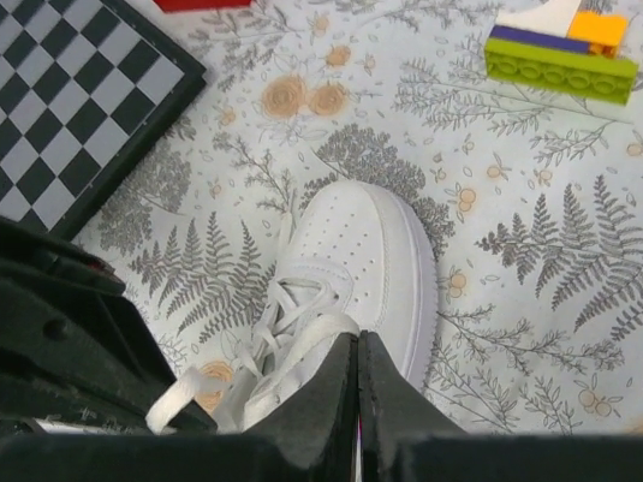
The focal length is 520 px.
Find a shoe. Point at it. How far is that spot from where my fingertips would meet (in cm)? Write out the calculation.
Where the fingertips would meet: pixel (359, 341), depth ≈ 14.9 cm
Shoe: pixel (351, 284), depth ≈ 30.3 cm
Forward = object depth - fingertip depth = 30.3 - 14.9 = 15.4 cm
Right of the fingertips ≈ -0.5 cm
Down from the fingertips ≈ -1.4 cm
Distance = sqrt(forward^2 + right^2 + down^2) = sqrt(15.4^2 + (-0.5)^2 + (-1.4)^2) = 15.5 cm
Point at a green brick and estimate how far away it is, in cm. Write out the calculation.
Pixel: (588, 76)
Edges: (484, 54), (633, 83)
Size in pixels = sqrt((633 - 484)^2 + (83 - 54)^2) = 152 px
Physical size ≈ 9.6 cm
Depth = focal length * physical size / size in pixels = 520 * 9.6 / 152 = 32.8 cm
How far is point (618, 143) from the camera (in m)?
0.334
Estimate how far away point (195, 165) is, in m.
0.439
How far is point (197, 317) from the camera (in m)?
0.402
